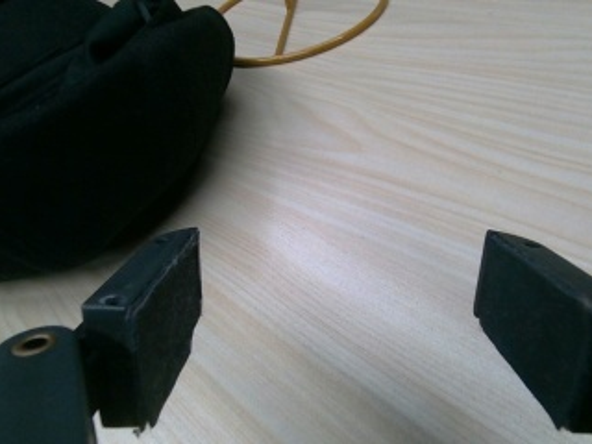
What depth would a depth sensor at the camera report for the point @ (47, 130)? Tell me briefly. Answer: Approximately 148 mm.
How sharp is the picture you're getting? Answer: Somewhat soft and grainy.
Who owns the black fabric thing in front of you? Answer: I can't tell who owns it from the picture.
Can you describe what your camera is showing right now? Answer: I see a pale wood-grain surface with a dark, soft-looking fabric item at the upper left. Part of a yellowish, curved wire-like object shows at the top edge. My two dark gripper fingers are open at the lower left and right.
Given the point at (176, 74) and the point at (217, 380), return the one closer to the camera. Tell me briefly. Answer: The point at (217, 380).
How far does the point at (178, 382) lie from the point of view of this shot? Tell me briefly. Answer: Around 158 mm.
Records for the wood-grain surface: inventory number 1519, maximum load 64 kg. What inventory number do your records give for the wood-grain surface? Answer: The inventory number for the wood-grain surface is 1519.
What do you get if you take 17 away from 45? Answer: Taking 17 away from 45 leaves 28.
